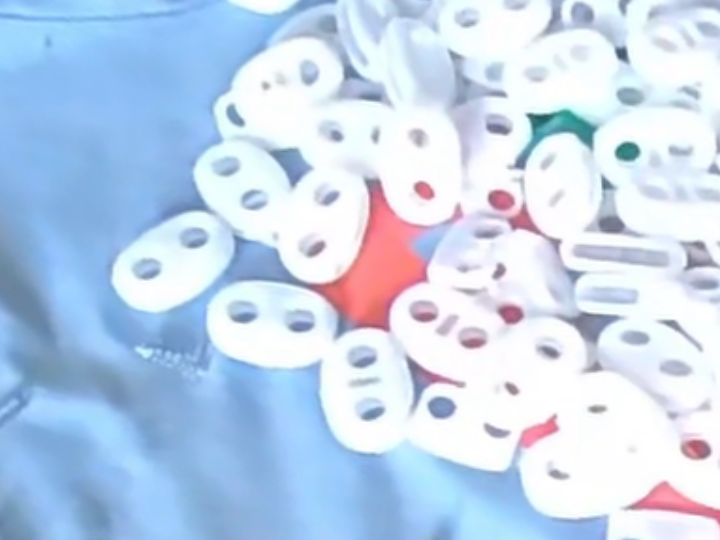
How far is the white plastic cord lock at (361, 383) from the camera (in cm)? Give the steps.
Endpoints: (366, 327), (366, 454)
Real size ≈ 2.2 cm
Apparent size = 454 − 327 = 127 px
Focal length ≈ 1370 px
Distance from the camera = focal length × real size ÷ apparent size = 1370 × 2.2 ÷ 127 = 23.7 cm
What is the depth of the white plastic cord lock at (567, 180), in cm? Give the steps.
Endpoints: (562, 132), (562, 240)
Real size ≈ 2.0 cm
Apparent size = 240 − 132 = 108 px
Distance from the camera = focal length × real size ÷ apparent size = 1370 × 2.0 ÷ 108 = 25.4 cm
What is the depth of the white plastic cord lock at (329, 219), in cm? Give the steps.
Endpoints: (323, 168), (323, 285)
Real size ≈ 2.2 cm
Apparent size = 285 − 168 = 117 px
Distance from the camera = focal length × real size ÷ apparent size = 1370 × 2.2 ÷ 117 = 25.8 cm
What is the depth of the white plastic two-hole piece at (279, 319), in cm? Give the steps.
Endpoints: (206, 320), (337, 330)
Real size ≈ 2.3 cm
Apparent size = √((337 − 206)² + (330 − 320)²) = 131 px
Distance from the camera = focal length × real size ÷ apparent size = 1370 × 2.3 ÷ 131 = 24.1 cm
